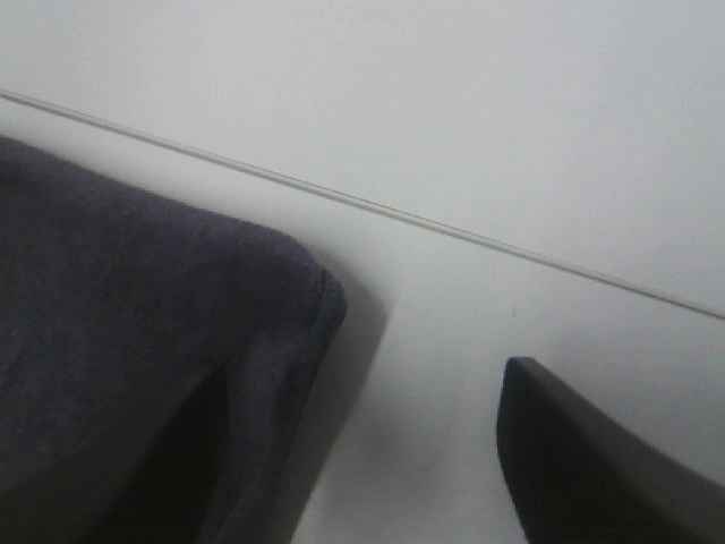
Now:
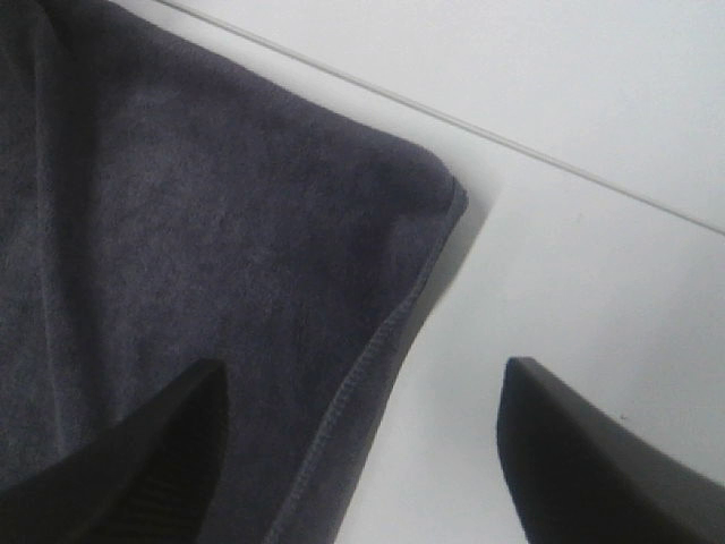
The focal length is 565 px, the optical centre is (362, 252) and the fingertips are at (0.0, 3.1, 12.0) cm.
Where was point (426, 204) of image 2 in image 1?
[289, 316]
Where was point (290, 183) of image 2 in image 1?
[99, 302]
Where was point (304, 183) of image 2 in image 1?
[118, 301]
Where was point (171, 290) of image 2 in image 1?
out of view
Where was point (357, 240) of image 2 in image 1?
[199, 380]
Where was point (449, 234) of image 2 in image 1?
[321, 359]
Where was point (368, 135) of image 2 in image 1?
[205, 224]
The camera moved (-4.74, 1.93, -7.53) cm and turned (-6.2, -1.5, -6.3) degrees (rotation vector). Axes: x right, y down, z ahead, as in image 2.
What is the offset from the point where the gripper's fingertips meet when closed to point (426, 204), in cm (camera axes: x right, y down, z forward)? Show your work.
Match in image 1: (289, 316)
Lens distortion: small
With the camera's turn undone = (289, 316) rotated by (6.2, 1.5, 6.3) degrees = (301, 247)
Shift in x = 301 - 426 = -125 px
Pixels from centre = 301 - 362 = -61 px
Depth = (focal length × move right - pixels from centre × move ahead) / shift = (565 × (-4.74) - (-61) × (-7.53)) / (-125) = (-2678.1 - 459.33) / (-125) = -3137.43 / (-125) = 25.1 cm
Right of the camera = (x - centre x) × depth / focal length = (426 - 362) × 25.1 / 565 = 2.8 cm
Down from the camera = (y - centre y) × depth / focal length = (204 - 252) × 25.1 / 565 = -2.1 cm
Offset = (right, down, depth) - fingertips = (2.8, -2.1, 25.1) - (0.0, 3.1, 12.0) = (2.8, -5.2, 13.1) cm
If I closed now, would that point be between the fingertips? no
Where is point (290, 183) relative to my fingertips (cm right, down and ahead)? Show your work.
Match in image 1: (99, 302)
Lens distortion: small
With the camera's turn undone = (99, 302) rotated by (6.2, 1.5, 6.3) degrees = (117, 213)
Shift in x = 117 - 290 = -173 px
Pixels from centre = 117 - 362 = -245 px
Depth = (focal length × move right - pixels from centre × move ahead) / shift = (565 × (-4.74) - (-245) × (-7.53)) / (-173) = (-2678.1 - 1844.85) / (-173) = -4522.95 / (-173) = 26.1 cm
Right of the camera = (x - centre x) × depth / focal length = (290 - 362) × 26.1 / 565 = -3.3 cm
Down from the camera = (y - centre y) × depth / focal length = (183 - 252) × 26.1 / 565 = -3.2 cm
Offset = (right, down, depth) - fingertips = (-3.3, -3.2, 26.1) - (0.0, 3.1, 12.0) = (-3.3, -6.3, 14.1) cm
If I closed now, would that point be between the fingertips? no
